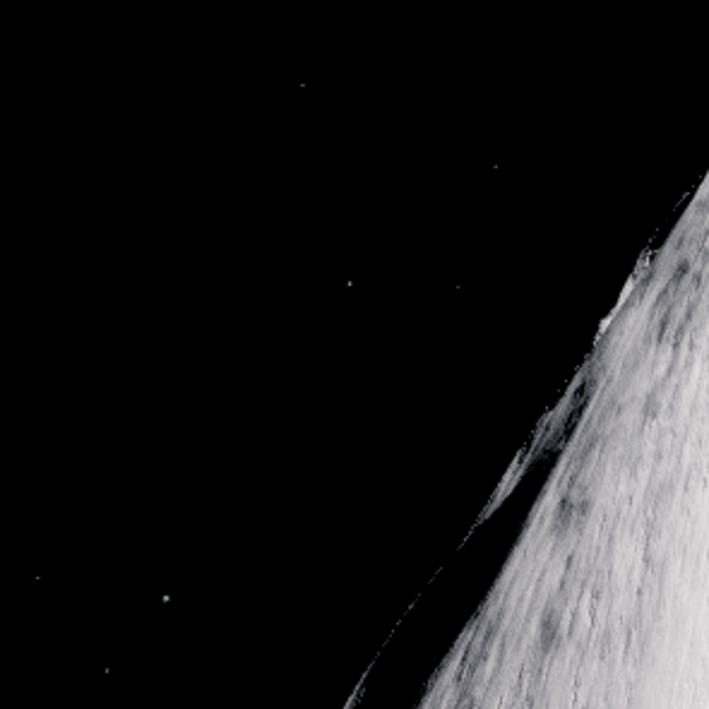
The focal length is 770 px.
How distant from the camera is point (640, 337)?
55.9 m

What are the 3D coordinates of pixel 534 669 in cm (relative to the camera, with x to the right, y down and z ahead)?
(862, 1478, 3377)

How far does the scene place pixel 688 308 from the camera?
35.9 meters

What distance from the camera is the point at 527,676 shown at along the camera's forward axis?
114 ft

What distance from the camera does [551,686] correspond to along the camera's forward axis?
28.6 m

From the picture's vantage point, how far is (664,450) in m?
24.8

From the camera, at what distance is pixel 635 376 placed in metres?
46.0

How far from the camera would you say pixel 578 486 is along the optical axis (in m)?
47.8

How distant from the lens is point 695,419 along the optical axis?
69.0 ft

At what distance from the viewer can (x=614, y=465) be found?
1460 inches
